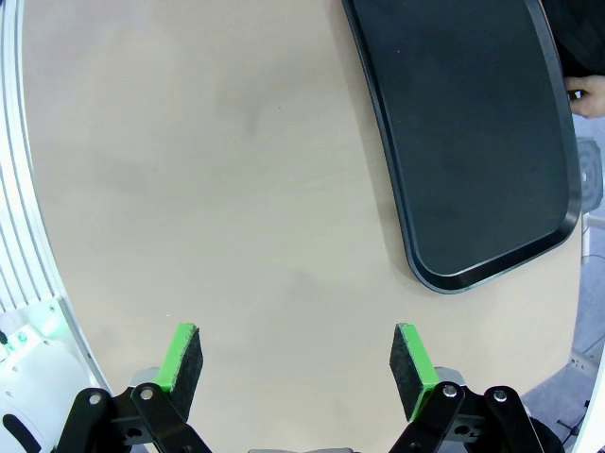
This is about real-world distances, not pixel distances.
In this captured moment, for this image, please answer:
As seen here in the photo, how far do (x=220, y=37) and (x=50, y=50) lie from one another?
17.1cm

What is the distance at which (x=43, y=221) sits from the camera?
253mm

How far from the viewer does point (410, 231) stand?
0.300 m

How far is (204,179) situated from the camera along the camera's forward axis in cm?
27.0

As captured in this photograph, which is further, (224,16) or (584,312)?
(584,312)

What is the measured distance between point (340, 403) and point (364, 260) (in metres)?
0.159

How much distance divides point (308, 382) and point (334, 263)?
12.5 cm

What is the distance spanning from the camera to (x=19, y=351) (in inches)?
13.07

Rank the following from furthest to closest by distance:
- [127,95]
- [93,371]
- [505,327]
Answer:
[93,371]
[505,327]
[127,95]

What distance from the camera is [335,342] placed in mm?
314

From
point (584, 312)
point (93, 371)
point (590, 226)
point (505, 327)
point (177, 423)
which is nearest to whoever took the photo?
point (177, 423)

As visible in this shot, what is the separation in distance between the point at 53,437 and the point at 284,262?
1.240 feet

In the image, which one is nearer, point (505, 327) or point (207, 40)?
point (207, 40)

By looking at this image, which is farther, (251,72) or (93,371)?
(93,371)

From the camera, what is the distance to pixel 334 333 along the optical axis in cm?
31.2

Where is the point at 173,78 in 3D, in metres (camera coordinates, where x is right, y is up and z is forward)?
(-0.109, 0.130, 0.251)

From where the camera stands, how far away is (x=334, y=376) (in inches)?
12.64

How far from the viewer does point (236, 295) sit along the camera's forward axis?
0.291 metres

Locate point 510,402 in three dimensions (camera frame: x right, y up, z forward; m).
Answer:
(0.059, -0.048, 0.076)

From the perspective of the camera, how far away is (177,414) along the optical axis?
75 mm

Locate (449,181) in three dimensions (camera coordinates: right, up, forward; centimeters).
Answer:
(13.7, 4.9, 29.9)

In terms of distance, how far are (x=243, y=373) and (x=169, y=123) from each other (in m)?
0.237

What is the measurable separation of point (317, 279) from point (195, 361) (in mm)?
191
